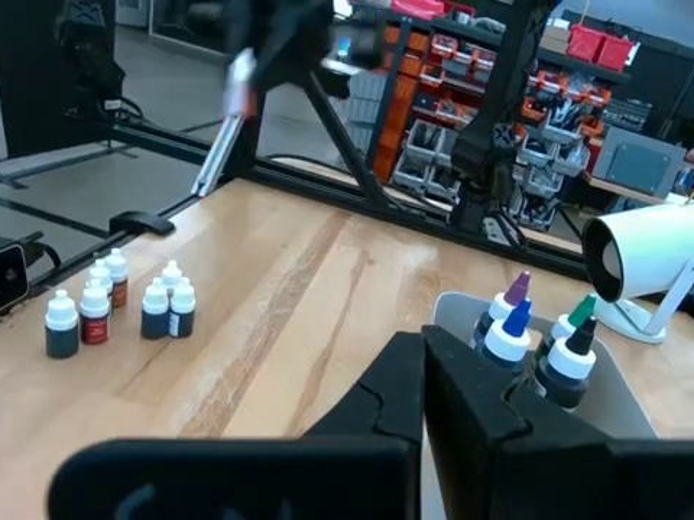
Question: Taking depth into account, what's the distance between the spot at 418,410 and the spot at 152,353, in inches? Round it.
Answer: 13 inches

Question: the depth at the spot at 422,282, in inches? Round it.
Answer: 22 inches

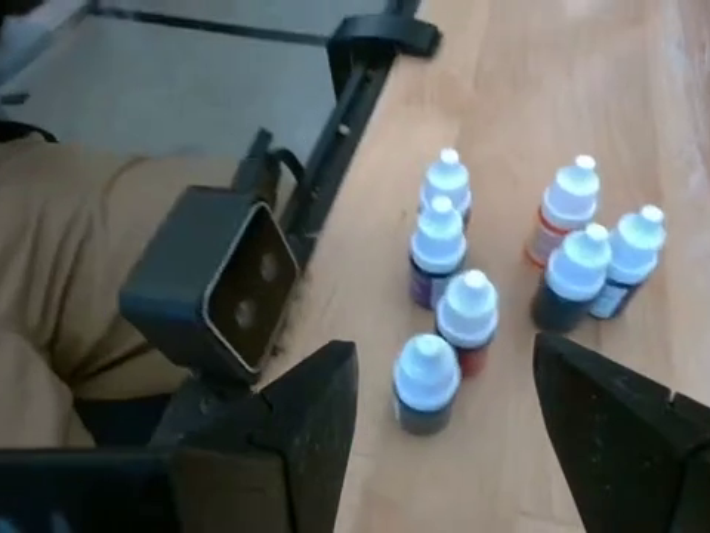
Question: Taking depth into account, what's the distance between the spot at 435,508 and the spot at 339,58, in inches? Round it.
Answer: 10 inches

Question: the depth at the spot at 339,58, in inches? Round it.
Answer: 11 inches

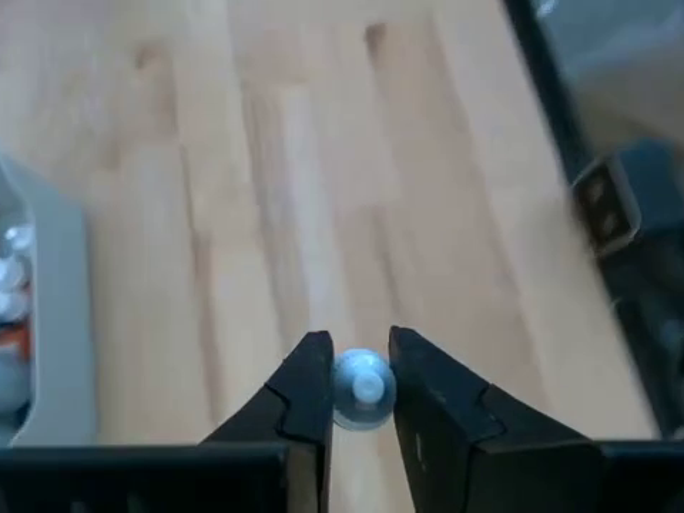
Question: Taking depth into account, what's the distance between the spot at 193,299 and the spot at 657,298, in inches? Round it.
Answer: 10 inches

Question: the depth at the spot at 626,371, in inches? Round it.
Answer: 10 inches

